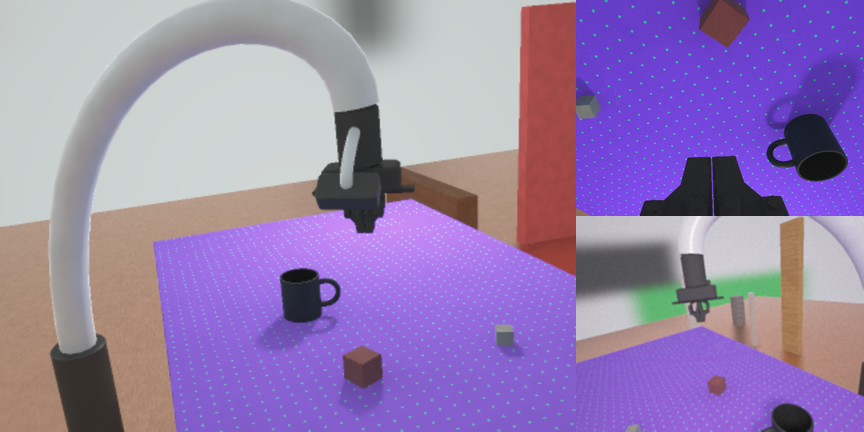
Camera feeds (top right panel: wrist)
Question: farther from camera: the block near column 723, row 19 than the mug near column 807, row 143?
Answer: No

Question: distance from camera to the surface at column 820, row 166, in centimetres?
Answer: Its depth is about 38.8 cm.

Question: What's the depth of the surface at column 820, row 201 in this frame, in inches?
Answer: Its depth is about 21.7 in.

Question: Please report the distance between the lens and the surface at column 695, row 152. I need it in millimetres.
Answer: Approximately 435 mm.

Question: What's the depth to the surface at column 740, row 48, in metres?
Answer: Depth: 0.313 m.

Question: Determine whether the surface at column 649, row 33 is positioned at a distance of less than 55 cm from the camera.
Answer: Yes

